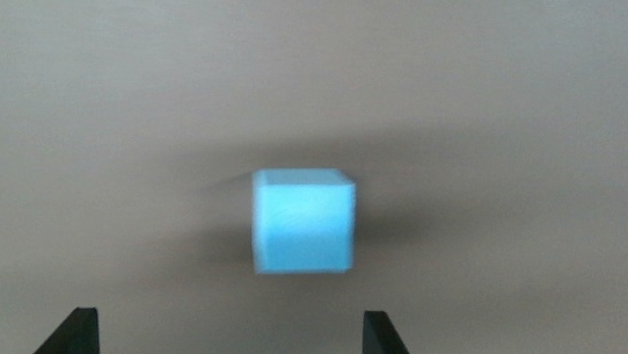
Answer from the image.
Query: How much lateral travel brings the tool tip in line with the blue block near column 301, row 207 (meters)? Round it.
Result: right: 0.04
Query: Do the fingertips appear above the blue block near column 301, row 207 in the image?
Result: no
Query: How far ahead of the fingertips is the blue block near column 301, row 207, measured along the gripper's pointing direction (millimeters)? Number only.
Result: 135
